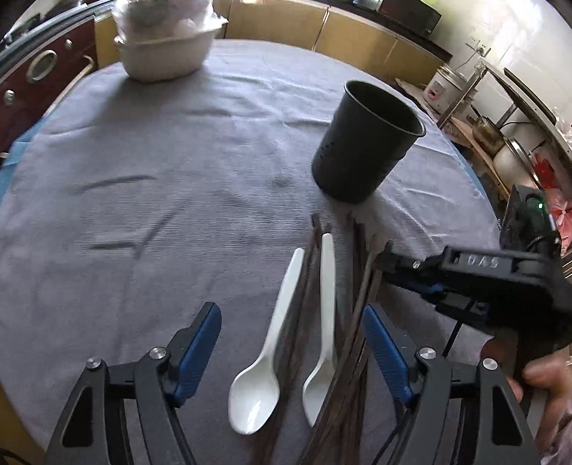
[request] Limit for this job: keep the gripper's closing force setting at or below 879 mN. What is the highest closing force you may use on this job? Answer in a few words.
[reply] 879 mN
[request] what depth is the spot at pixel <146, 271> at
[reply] Roughly 15.6 centimetres from the viewpoint.
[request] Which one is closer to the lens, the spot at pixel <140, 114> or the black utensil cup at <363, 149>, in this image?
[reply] The black utensil cup at <363, 149> is the nearer one.
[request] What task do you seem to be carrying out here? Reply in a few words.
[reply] Putting utensils into a cup
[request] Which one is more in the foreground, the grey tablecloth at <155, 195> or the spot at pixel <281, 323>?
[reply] Closer: the spot at pixel <281, 323>
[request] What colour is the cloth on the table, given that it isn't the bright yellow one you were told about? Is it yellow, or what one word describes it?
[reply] Grey
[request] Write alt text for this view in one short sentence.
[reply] White spoons and dark utensils lie on a grey cloth-covered table near a black cup.
